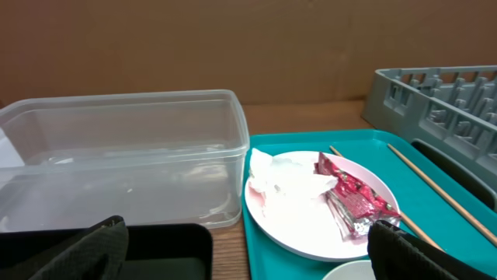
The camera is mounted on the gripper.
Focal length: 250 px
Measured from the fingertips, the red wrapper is 22.1 cm away.
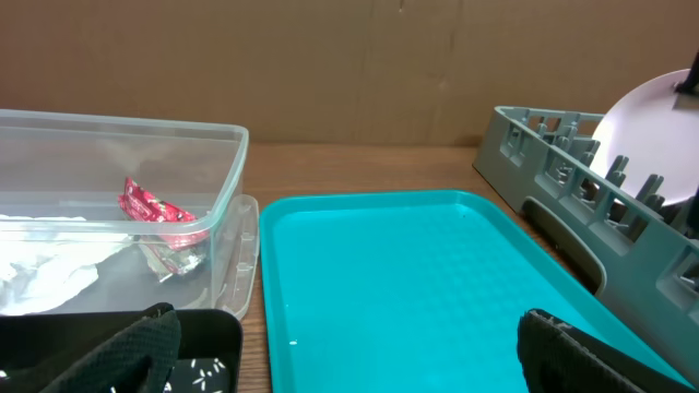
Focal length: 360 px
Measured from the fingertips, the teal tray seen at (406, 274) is 26.8 cm away.
